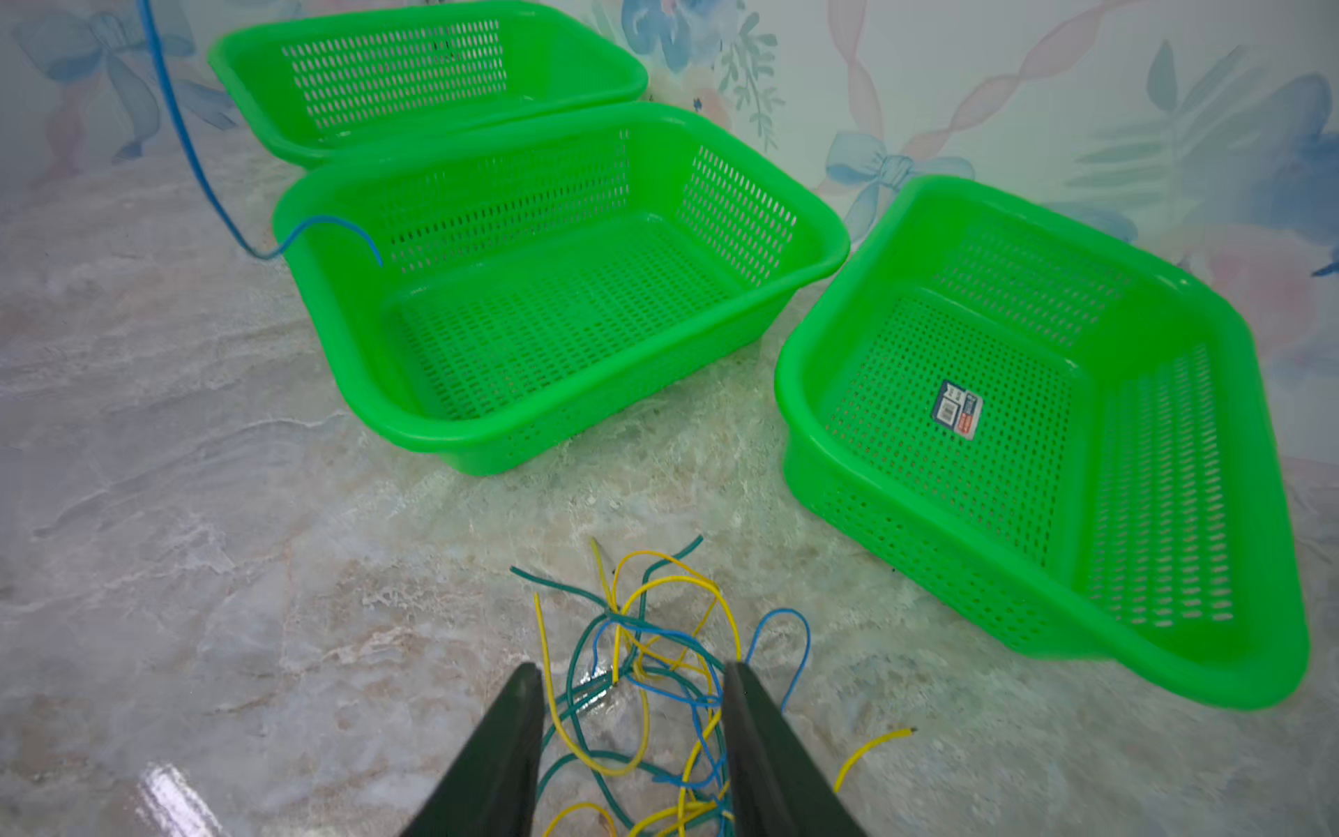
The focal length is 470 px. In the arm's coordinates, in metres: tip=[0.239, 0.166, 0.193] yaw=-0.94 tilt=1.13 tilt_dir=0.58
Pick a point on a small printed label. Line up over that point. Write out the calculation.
Small printed label: at (959, 405)
Going straight down, the gripper lands at: (597, 763)
Error right in the picture ~ 0.306 m
Error up in the picture ~ 0.252 m
Picture right, in the arm's axes = (cos(yaw), sin(yaw)) = (cos(-0.94), sin(-0.94)) = (0.590, -0.808)
Picture up, in the arm's axes = (-sin(yaw), cos(yaw)) = (0.808, 0.590)
Move = error right * picture right + error up * picture up = 0.306 * (0.590, -0.808) + 0.252 * (0.808, 0.590) = (0.384, -0.099) m
Goal = tip + move = (0.239, 0.166) + (0.384, -0.099) = (0.623, 0.067) m
Length of the move = sqrt(0.384**2 + (-0.099)**2) = 0.397 m
Lined up before moving (within 0.02 m)? 0.397 >= 0.02, so no
